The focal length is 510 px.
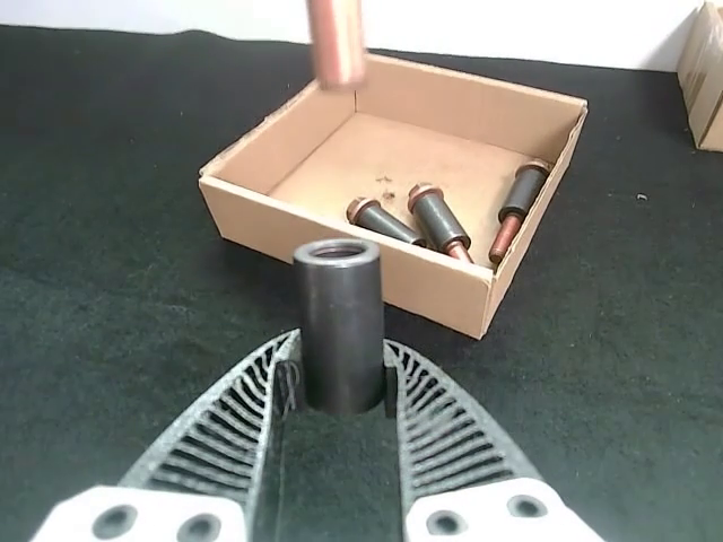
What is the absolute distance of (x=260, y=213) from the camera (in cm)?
25.7

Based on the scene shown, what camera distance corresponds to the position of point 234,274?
0.28m

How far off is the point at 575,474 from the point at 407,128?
24.5 cm

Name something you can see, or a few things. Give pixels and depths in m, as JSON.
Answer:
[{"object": "dark sleeve", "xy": [338, 311], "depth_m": 0.112}, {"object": "box", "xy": [260, 226], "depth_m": 0.265}]

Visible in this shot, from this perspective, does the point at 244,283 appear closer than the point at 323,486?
No

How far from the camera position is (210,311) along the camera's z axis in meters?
0.27

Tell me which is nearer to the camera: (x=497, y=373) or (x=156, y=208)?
(x=497, y=373)

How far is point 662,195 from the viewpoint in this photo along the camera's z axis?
0.978 ft

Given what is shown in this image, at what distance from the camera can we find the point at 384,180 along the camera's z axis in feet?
1.06

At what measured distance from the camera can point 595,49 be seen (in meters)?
0.41

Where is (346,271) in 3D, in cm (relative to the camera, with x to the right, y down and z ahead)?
(-0.2, 0.2, 11.0)

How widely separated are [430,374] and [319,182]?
23.3cm

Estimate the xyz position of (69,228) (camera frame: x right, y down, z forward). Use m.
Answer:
(-0.179, -0.022, 0.322)

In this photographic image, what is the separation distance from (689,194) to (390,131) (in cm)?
18.7

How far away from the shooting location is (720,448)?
0.20 metres

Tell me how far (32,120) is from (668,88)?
503 mm

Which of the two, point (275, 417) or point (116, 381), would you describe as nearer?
point (275, 417)

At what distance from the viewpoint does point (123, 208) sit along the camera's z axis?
1.091 feet
